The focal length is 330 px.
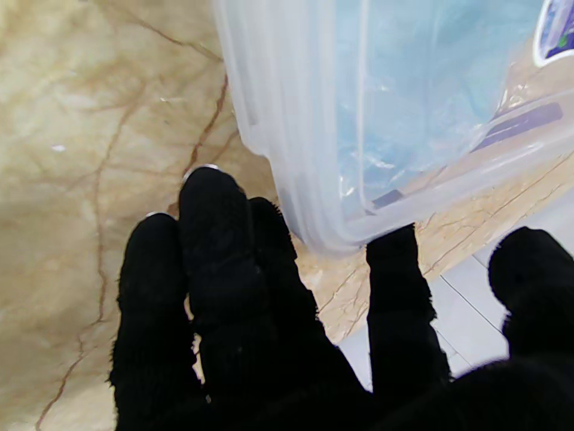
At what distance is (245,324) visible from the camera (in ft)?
0.27

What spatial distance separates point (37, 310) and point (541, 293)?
7.66 inches

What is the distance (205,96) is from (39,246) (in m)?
0.09

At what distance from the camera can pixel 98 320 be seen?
17.6cm

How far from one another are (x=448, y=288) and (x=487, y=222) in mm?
88

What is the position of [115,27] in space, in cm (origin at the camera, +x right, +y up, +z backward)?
(-5.5, 6.0, -11.0)

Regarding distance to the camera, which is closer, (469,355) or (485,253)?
(469,355)

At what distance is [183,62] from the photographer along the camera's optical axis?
0.406 feet

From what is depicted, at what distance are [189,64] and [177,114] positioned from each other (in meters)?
0.02

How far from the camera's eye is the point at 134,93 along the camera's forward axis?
0.403 ft

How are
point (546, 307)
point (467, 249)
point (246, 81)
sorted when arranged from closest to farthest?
1. point (546, 307)
2. point (246, 81)
3. point (467, 249)

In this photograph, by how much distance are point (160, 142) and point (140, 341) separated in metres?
0.08

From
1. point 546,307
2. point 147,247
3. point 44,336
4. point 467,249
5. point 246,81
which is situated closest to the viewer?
point 546,307

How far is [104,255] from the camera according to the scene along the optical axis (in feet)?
0.51

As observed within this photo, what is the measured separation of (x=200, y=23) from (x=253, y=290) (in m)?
0.10

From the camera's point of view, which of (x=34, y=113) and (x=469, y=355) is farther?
(x=469, y=355)

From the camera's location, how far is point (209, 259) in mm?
86

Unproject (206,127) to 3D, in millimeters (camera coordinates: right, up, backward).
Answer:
(-34, 37, -142)

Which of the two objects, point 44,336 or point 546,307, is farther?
point 44,336

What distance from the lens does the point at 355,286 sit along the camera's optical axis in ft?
0.92

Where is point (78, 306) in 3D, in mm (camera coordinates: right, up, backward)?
(-100, -44, -166)

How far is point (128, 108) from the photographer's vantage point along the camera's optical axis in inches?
4.92

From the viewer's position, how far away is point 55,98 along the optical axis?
114mm
